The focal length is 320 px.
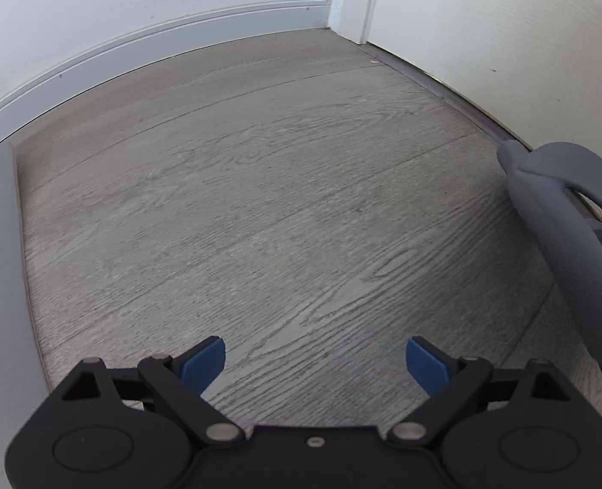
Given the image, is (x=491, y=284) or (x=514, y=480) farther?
(x=491, y=284)

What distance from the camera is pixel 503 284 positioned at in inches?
9.29

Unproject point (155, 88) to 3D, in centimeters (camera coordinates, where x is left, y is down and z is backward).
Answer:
(20.1, -21.5, -36.7)

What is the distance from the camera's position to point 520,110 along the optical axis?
0.334m

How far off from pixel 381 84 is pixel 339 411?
0.417 meters

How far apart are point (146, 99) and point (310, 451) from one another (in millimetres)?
430

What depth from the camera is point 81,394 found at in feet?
0.233

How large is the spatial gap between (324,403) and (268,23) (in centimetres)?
59.0

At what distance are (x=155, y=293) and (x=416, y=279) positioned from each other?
195 mm

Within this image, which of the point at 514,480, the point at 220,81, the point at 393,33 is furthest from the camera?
the point at 393,33

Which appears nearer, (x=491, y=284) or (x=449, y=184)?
(x=491, y=284)

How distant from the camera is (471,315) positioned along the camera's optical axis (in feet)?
0.719

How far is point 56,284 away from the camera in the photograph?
20.4 cm

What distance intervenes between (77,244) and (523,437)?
0.302 m

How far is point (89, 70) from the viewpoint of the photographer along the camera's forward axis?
1.149 feet

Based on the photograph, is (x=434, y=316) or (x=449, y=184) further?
(x=449, y=184)

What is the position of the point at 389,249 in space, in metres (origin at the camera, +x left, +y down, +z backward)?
(-0.071, 0.003, -0.248)

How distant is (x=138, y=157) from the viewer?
287mm

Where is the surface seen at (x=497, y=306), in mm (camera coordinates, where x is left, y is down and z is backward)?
(-162, 50, -224)

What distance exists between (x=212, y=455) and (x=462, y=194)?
321mm

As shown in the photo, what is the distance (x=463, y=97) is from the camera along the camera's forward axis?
0.403m

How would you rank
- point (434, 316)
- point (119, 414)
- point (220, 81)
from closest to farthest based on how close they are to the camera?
1. point (119, 414)
2. point (434, 316)
3. point (220, 81)

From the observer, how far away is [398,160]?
1.020ft
